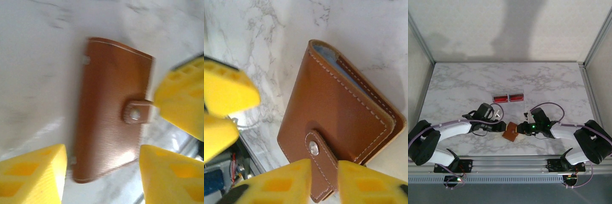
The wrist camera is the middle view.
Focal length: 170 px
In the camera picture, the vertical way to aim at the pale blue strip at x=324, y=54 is up.
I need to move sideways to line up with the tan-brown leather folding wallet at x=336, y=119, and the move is 0.6 cm right.
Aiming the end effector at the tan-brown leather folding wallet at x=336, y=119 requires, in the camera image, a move up.
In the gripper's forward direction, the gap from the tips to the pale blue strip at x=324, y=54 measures 3.4 cm.
